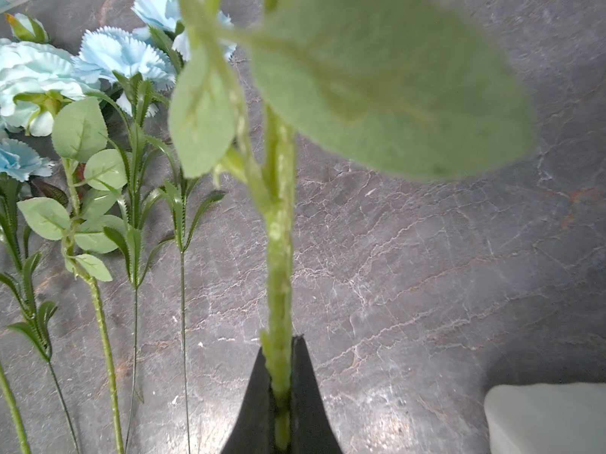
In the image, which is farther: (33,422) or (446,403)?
(33,422)

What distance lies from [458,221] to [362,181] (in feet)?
0.230

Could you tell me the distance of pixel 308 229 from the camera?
0.661 ft

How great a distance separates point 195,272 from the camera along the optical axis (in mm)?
208

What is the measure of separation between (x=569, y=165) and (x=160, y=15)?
0.299 metres

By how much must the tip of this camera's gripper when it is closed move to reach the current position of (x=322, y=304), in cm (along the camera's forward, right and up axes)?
(10.1, 2.4, -0.7)

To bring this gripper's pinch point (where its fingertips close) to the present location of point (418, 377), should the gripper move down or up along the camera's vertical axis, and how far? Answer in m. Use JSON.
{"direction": "down", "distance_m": 0.049}

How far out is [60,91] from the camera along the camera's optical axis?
18.4 cm

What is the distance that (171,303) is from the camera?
20.8 centimetres

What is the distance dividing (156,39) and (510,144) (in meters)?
0.262

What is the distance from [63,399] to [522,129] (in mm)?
415

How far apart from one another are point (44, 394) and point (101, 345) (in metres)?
0.073

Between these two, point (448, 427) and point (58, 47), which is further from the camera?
point (58, 47)

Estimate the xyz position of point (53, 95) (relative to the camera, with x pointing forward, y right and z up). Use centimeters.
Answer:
(18.8, -20.8, 10.2)

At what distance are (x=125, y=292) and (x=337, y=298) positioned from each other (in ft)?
0.605

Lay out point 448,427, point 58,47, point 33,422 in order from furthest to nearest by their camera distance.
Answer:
1. point 58,47
2. point 33,422
3. point 448,427

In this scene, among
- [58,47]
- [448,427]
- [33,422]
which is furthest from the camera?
[58,47]

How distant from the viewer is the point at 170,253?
0.211 meters

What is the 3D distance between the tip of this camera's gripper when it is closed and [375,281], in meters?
0.117

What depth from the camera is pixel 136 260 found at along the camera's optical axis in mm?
193

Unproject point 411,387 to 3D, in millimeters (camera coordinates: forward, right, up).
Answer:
(188, 74, -104)

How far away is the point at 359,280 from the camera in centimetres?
19.6

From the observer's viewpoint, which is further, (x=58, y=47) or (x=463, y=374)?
(x=58, y=47)

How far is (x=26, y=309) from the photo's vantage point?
0.635 feet

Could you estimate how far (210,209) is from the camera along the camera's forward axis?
210 millimetres

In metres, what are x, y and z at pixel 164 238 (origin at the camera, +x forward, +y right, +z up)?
(0.213, -0.122, -0.010)

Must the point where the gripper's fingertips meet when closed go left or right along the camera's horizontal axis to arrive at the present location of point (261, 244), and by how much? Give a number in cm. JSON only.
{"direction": "left", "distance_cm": 2.5}
